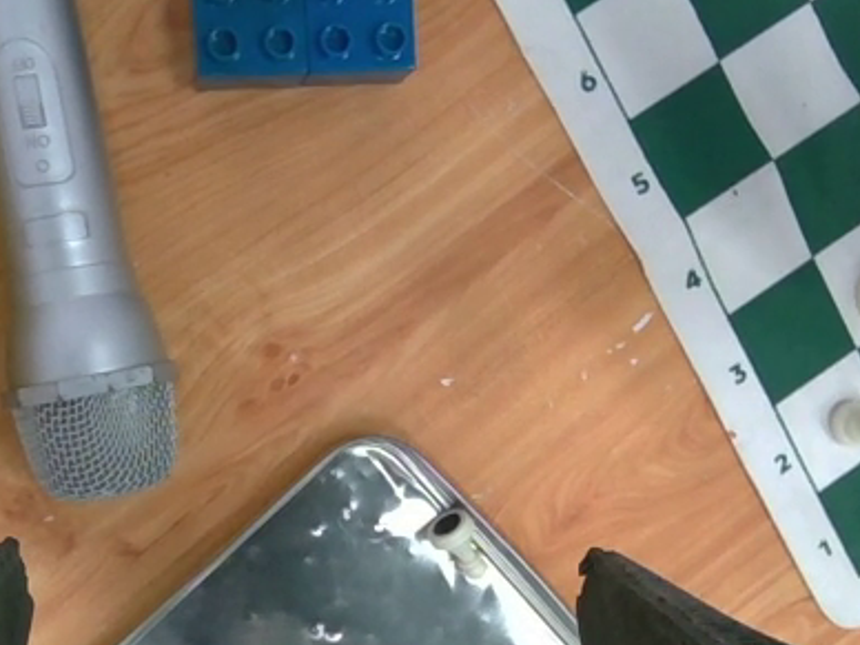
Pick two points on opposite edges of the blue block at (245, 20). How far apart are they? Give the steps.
Physical size ≈ 3.1 cm
Edges: (194, 22), (305, 19)
Apparent size = sqrt((305 - 194)^2 + (22 - 19)^2) = 111 px
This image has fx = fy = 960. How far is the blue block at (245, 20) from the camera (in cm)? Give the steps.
Depth = focal length * physical size / apparent size = 960 * 3.1 / 111 = 26.8 cm
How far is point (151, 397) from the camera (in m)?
0.26
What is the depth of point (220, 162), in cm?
29.3
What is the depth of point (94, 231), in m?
0.26
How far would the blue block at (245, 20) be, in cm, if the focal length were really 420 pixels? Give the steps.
Depth = focal length * physical size / apparent size = 420 * 3.1 / 111 = 11.7 cm
